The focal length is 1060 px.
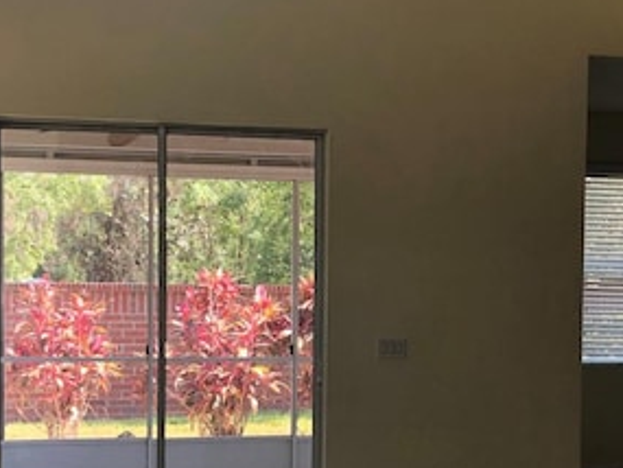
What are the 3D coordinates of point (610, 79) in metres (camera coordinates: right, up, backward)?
(1.84, 0.94, -6.50)

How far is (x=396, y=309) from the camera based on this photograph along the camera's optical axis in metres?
5.66

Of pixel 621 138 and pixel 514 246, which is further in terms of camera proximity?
pixel 621 138

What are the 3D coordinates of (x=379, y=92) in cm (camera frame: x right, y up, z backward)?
(36, 75, -570)

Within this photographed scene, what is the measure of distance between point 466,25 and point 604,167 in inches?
95.4

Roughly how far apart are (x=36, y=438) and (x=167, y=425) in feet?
2.35

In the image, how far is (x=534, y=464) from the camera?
5747 mm

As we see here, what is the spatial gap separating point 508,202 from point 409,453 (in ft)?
4.83

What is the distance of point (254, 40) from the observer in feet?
18.4

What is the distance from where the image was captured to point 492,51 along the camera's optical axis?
5799 millimetres

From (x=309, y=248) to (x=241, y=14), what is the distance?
128 centimetres

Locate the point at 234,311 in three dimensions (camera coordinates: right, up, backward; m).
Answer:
(-0.42, -0.43, -5.83)

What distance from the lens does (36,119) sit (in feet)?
17.9

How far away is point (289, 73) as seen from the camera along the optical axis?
5620mm

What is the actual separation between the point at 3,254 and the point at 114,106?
0.97 metres

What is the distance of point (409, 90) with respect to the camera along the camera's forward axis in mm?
5728

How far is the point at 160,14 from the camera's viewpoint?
553cm

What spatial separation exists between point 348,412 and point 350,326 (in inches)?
17.9

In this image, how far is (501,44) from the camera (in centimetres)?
581

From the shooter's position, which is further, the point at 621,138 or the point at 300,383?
the point at 621,138
